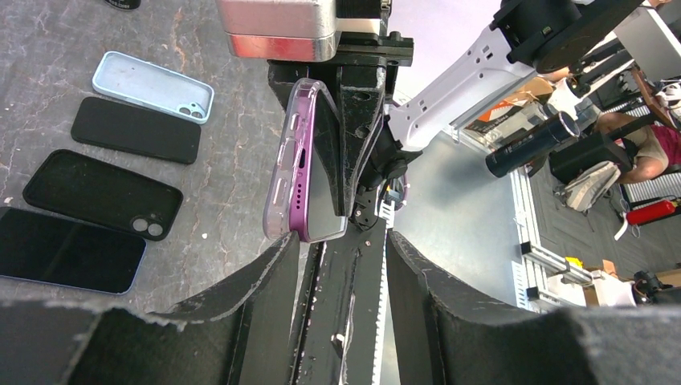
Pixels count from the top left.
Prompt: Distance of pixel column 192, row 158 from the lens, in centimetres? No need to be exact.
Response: 49 centimetres.

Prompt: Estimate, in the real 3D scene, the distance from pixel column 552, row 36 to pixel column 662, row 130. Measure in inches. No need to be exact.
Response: 135 inches.

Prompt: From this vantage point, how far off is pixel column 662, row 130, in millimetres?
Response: 2812 millimetres.

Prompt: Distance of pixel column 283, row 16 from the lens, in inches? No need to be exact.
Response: 5 inches.

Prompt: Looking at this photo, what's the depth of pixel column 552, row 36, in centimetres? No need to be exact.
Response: 35 centimetres.

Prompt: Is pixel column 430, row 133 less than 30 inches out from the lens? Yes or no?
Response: Yes.

